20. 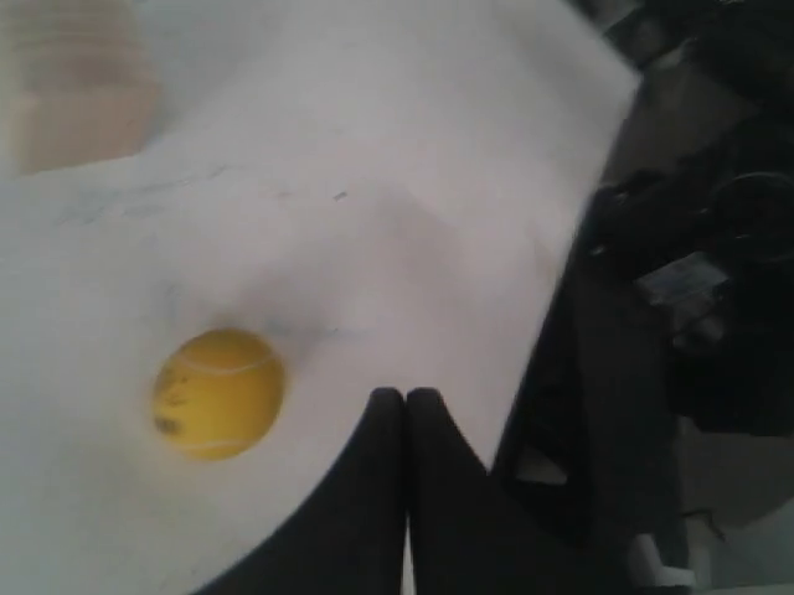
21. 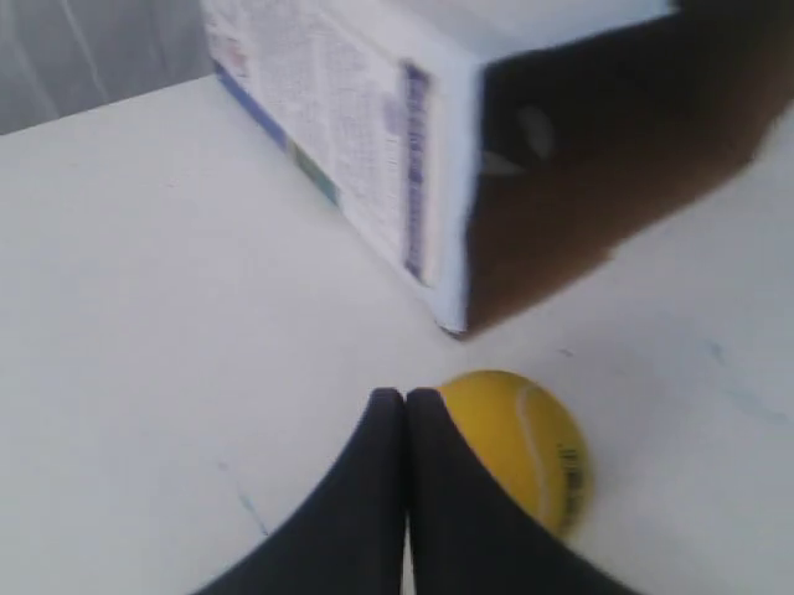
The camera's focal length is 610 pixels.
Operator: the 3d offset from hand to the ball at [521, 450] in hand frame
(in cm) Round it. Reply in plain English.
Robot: The TCP reaches the ball at [521, 450] after a tool-frame translation of 4 cm to the right, 4 cm down and 5 cm forward.
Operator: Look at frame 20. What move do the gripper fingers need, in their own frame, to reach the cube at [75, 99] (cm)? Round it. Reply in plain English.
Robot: In the tool frame, the cube at [75, 99] is offset from the fingertips by 15 cm to the left, 5 cm up and 20 cm forward.
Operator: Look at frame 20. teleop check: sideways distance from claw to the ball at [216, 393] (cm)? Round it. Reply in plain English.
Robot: The left-right offset of the ball at [216, 393] with respect to the end effector is 8 cm to the left.
